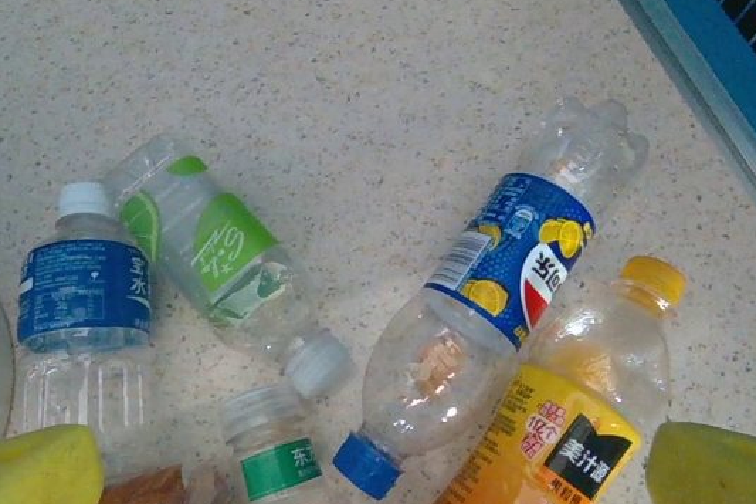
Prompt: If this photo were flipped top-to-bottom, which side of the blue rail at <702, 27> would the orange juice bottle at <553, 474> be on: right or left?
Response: left

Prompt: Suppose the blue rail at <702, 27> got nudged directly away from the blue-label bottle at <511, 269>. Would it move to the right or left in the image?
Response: right

